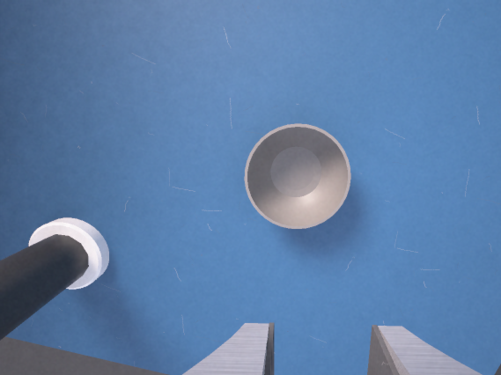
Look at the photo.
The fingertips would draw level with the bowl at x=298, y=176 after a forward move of 289 millimeters.
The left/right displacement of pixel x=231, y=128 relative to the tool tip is 75 millimeters left.
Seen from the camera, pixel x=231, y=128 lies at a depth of 353 millimeters.
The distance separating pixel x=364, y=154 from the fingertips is 306 millimeters.
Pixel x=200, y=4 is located 356 millimeters from the end effector's fingertips.
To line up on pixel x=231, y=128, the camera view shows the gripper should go up.
